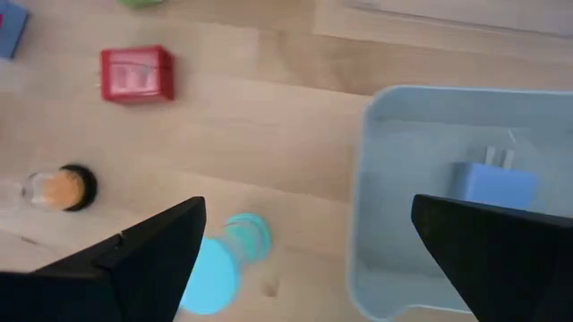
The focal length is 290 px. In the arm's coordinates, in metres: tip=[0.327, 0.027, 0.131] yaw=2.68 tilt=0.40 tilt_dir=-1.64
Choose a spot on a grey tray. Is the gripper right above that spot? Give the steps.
Grey tray: at (385, 179)
Where the gripper would land: (324, 184)
Offset right in the image ~ 0.050 m
Offset up in the image ~ 0.005 m
Image right, in the arm's axes = (cos(yaw), sin(yaw)) = (cos(2.68), sin(2.68)) = (-0.895, 0.445)
Image up, in the arm's axes = (-sin(yaw), cos(yaw)) = (-0.445, -0.895)
Move = offset right * image right + offset up * image up = 0.050 * (-0.895, 0.445) + 0.005 * (-0.445, -0.895) = (-0.047, 0.018) m
New position = tip + move = (0.327, 0.027) + (-0.047, 0.018) = (0.280, 0.045) m
Distance to move = sqrt((-0.047)**2 + 0.018**2) = 0.050 m
Lined up (within 0.02 m)? 0.050 >= 0.02, so no
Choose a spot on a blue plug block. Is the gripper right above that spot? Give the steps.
Blue plug block: at (492, 186)
Where the gripper would land: (324, 184)
Offset right in the image ~ 0.120 m
Offset up in the image ~ 0.002 m
Image right, in the arm's axes = (cos(yaw), sin(yaw)) = (cos(2.68), sin(2.68)) = (-0.895, 0.445)
Image up, in the arm's axes = (-sin(yaw), cos(yaw)) = (-0.445, -0.895)
Move = offset right * image right + offset up * image up = 0.120 * (-0.895, 0.445) + 0.002 * (-0.445, -0.895) = (-0.108, 0.052) m
New position = tip + move = (0.327, 0.027) + (-0.108, 0.052) = (0.219, 0.079) m
Distance to move = sqrt((-0.108)**2 + 0.052**2) = 0.120 m
Lined up (within 0.02 m)? 0.120 >= 0.02, so no
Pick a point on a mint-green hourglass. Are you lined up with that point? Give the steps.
Mint-green hourglass: at (224, 263)
Where the gripper would land: (324, 184)
Offset right in the image ~ -0.052 m
Offset up in the image ~ -0.037 m
Image right, in the arm's axes = (cos(yaw), sin(yaw)) = (cos(2.68), sin(2.68)) = (-0.895, 0.445)
Image up, in the arm's axes = (-sin(yaw), cos(yaw)) = (-0.445, -0.895)
Move = offset right * image right + offset up * image up = -0.052 * (-0.895, 0.445) + (-0.037) * (-0.445, -0.895) = (0.063, 0.010) m
New position = tip + move = (0.327, 0.027) + (0.063, 0.010) = (0.390, 0.037) m
Distance to move = sqrt(0.063**2 + 0.010**2) = 0.064 m
Lined up (within 0.02 m)? 0.064 >= 0.02, so no
